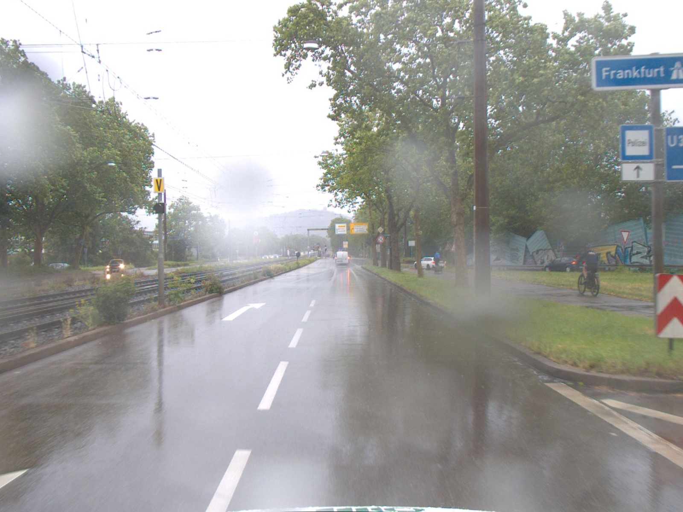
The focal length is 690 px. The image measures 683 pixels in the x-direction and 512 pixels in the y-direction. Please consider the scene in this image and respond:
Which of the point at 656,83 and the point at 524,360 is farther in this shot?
the point at 656,83

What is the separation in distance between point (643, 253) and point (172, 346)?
13.4m

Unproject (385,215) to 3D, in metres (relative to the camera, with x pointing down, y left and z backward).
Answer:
(-3.51, -3.99, -62.58)

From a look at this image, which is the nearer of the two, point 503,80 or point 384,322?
point 503,80

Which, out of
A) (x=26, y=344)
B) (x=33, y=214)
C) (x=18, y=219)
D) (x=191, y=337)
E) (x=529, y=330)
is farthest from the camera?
(x=33, y=214)

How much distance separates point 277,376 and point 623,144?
288 inches

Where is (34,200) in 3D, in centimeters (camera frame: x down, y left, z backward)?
(-481, 2783, -6215)

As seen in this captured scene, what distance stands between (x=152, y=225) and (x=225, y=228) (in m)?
1.96

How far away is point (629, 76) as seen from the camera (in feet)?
38.7

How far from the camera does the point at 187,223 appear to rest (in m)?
18.7

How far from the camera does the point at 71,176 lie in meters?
61.6

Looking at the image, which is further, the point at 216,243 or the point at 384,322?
the point at 384,322

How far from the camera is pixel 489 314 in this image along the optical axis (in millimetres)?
14411

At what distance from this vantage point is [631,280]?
8.69m

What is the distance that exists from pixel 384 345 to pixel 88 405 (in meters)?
53.6

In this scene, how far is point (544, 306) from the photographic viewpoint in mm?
17083

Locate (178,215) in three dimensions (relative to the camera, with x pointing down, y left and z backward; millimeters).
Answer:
(-1036, 4411, -18606)

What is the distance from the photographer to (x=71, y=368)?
358 inches

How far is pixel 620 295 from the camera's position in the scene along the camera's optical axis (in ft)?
28.8

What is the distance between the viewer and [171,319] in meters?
18.5

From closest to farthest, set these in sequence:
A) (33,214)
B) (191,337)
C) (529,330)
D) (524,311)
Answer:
(529,330) → (524,311) → (191,337) → (33,214)

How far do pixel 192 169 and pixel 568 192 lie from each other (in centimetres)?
1031

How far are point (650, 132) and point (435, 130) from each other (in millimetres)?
15474
